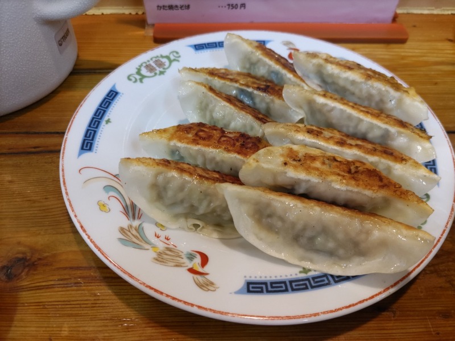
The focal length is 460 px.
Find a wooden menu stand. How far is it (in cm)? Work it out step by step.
Pixel: (296, 28)
Endpoints: (153, 30), (408, 35)
Size in pixels = sqrt((408 - 153)**2 + (35 - 30)**2) = 255 px
Actual size ~ 20.8 cm
Distance = focal length * actual size / size in pixels = 460 * 20.8 / 255 = 37.5 cm
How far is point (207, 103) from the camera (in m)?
0.28
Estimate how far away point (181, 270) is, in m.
0.20
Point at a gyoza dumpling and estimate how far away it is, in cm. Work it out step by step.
Pixel: (324, 233)
Endpoints: (230, 209), (421, 257)
Size in pixels = sqrt((421 - 230)**2 + (257 - 209)**2) = 197 px
Actual size ~ 8.9 cm
Distance = focal length * actual size / size in pixels = 460 * 8.9 / 197 = 20.8 cm
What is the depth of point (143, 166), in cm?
22.4
